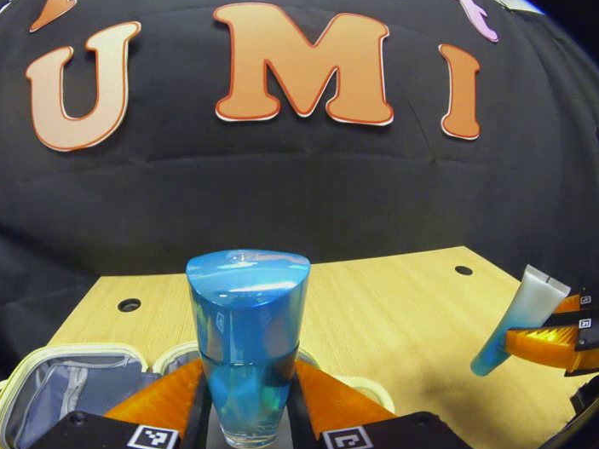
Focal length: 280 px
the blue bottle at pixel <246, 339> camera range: 0.08 m
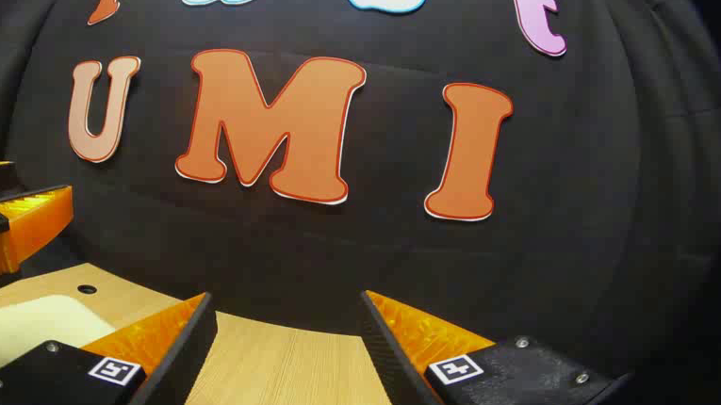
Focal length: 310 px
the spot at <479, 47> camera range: 0.52 m
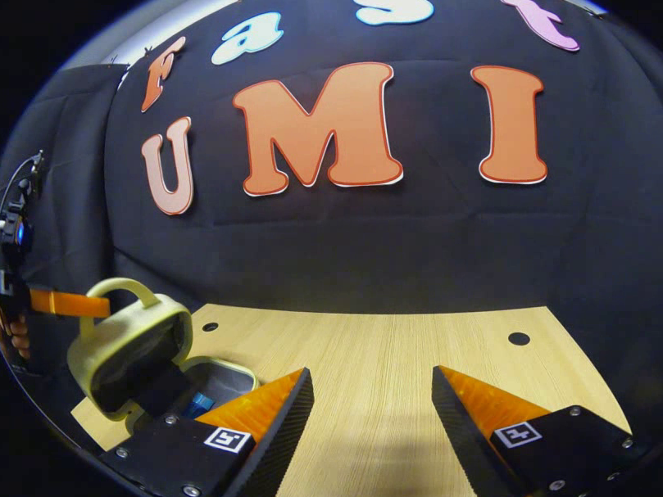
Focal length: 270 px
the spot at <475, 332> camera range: 0.50 m
